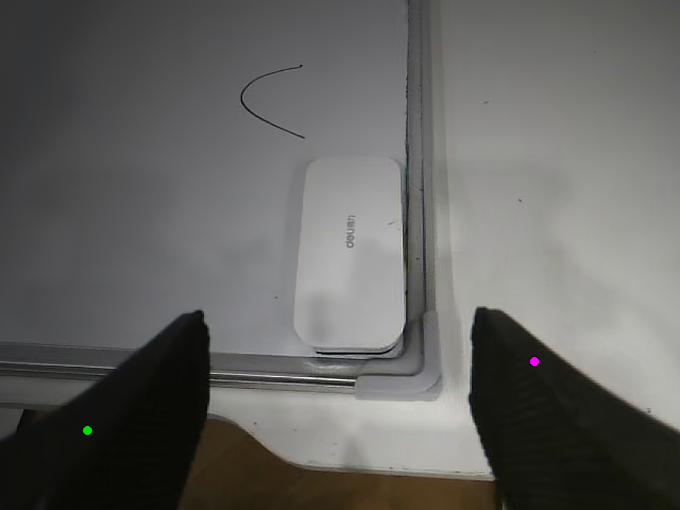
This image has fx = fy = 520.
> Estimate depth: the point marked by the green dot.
Around 72 mm.
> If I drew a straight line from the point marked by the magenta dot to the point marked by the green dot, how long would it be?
Around 71 mm.
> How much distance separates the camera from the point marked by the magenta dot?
Around 91 mm.
